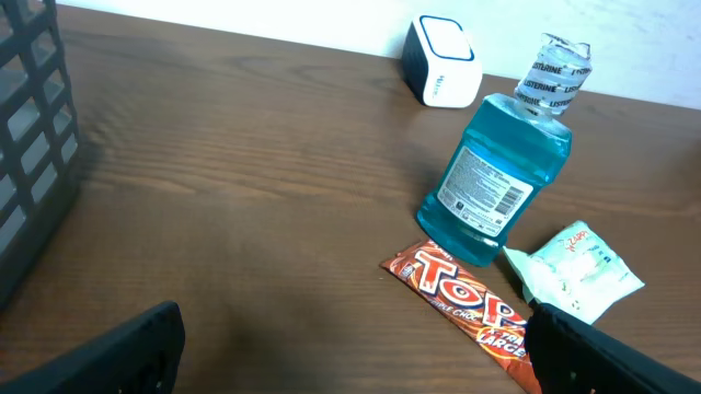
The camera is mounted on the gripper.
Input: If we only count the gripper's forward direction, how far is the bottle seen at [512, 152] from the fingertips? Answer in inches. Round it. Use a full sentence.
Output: The approach depth from the fingertips to the bottle seen at [512, 152] is about 6 inches.
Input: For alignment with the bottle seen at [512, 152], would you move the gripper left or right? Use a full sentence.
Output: The lateral correction needed for the bottle seen at [512, 152] is to the right.
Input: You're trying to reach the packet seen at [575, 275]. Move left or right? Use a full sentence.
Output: For alignment with the packet seen at [575, 275], the direction of travel is right.
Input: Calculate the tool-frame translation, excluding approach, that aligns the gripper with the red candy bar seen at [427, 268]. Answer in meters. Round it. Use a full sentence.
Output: The alignment correction needed for the red candy bar seen at [427, 268] in the tool frame is 0.06 meters to the right and 0.10 meters down.
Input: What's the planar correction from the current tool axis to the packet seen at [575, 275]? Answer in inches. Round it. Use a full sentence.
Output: The alignment correction needed for the packet seen at [575, 275] in the tool frame is 7 inches to the right and 4 inches down.
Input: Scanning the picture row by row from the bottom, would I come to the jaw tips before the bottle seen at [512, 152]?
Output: Yes.
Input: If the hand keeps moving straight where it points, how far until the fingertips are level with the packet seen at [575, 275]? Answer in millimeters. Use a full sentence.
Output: The fingertips would draw level with the packet seen at [575, 275] after a forward move of 161 millimeters.
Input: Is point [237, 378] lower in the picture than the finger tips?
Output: Yes.
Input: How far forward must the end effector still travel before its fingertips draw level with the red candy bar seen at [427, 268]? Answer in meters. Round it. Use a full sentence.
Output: The approach depth from the fingertips to the red candy bar seen at [427, 268] is about 0.15 meters.
